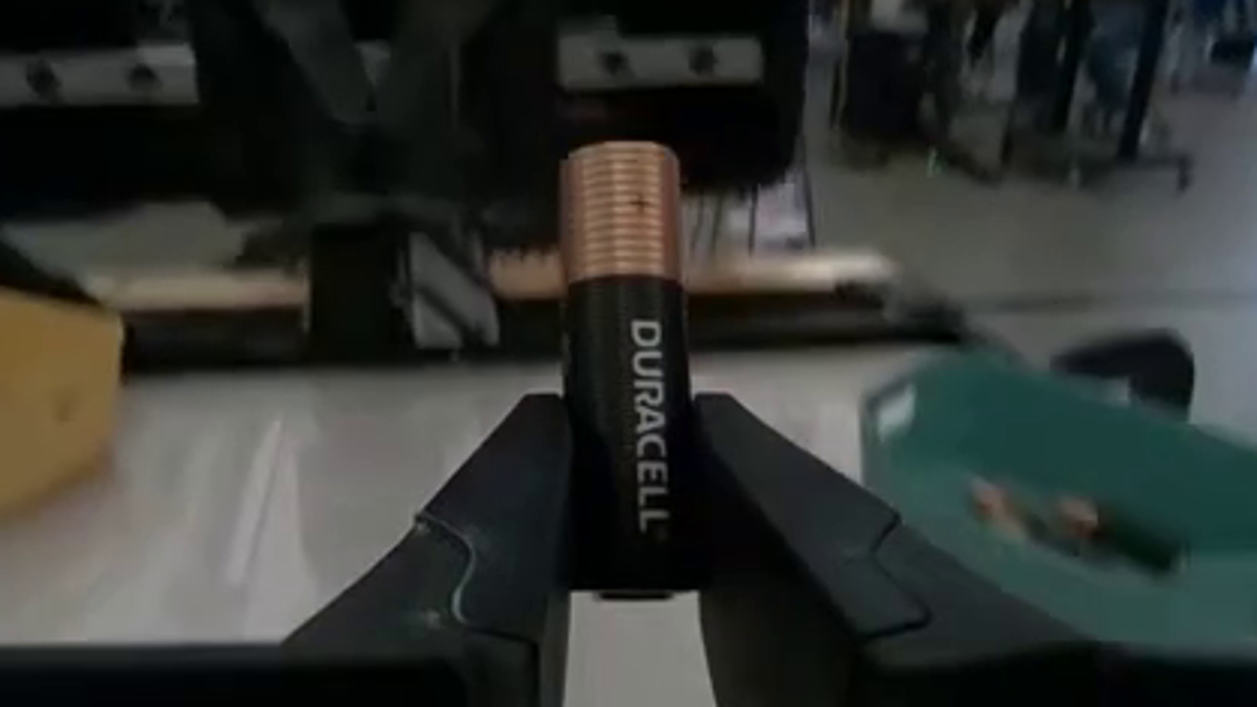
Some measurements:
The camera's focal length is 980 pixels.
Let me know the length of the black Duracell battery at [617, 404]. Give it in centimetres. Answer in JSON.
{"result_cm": 5}
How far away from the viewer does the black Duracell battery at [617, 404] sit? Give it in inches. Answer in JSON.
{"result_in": 4}
